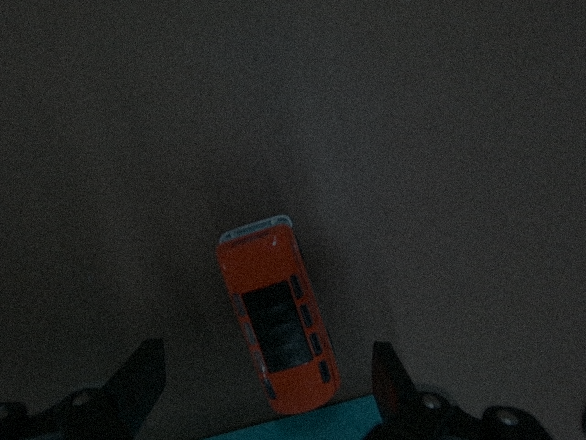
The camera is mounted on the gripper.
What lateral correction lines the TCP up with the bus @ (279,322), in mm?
right by 2 mm
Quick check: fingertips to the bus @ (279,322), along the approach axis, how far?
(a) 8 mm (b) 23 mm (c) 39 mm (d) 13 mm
(c) 39 mm
